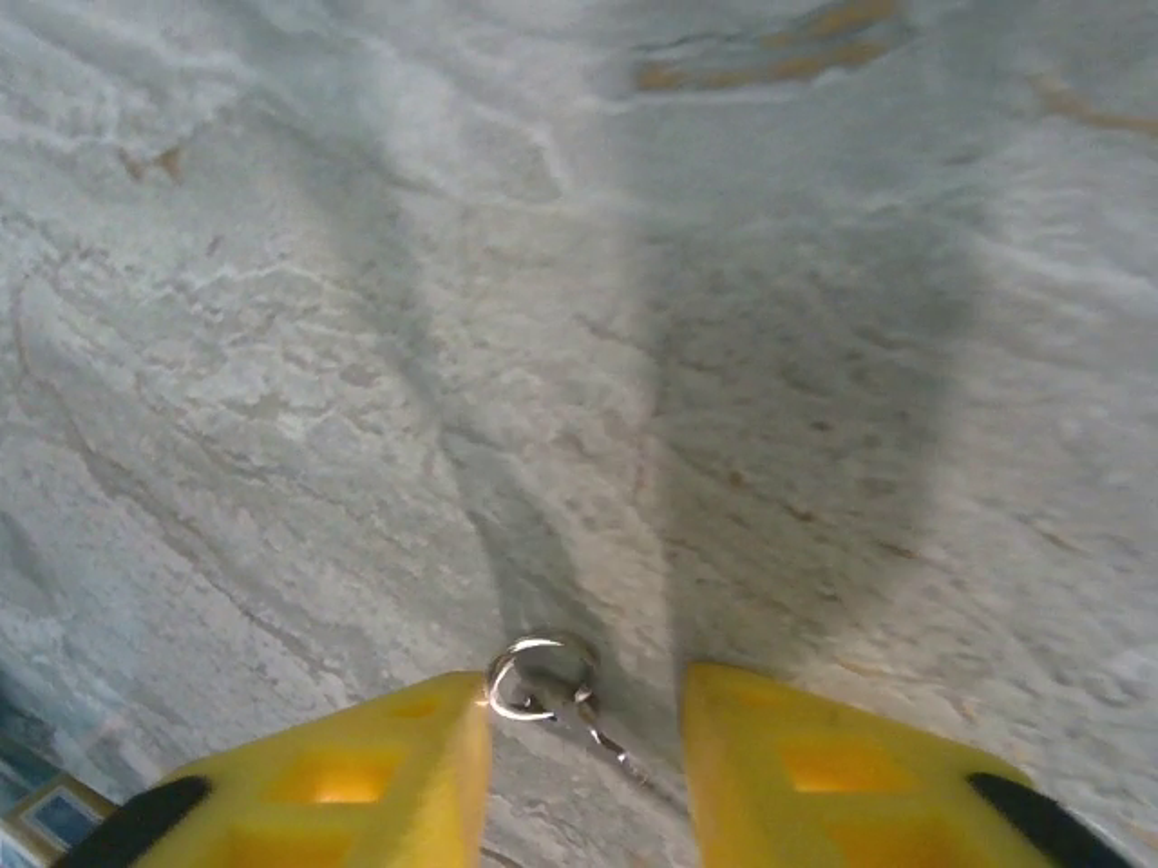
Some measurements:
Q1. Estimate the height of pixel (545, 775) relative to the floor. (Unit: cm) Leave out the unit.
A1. 0.0

